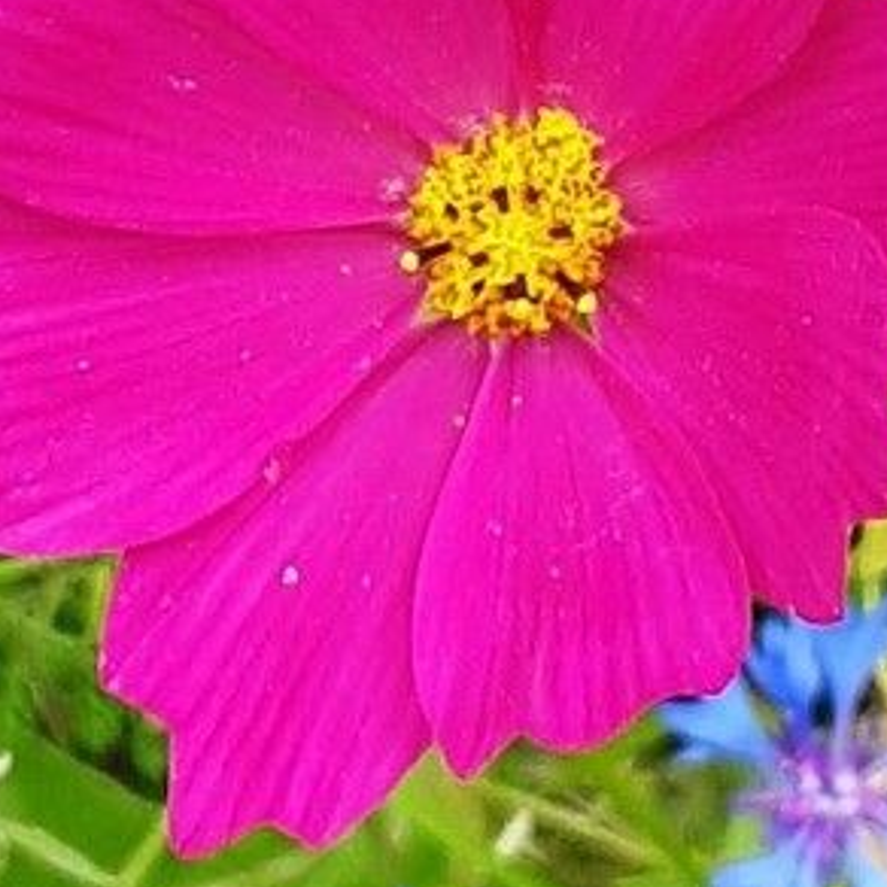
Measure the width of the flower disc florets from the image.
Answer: 13 mm
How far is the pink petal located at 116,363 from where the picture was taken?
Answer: 286 mm
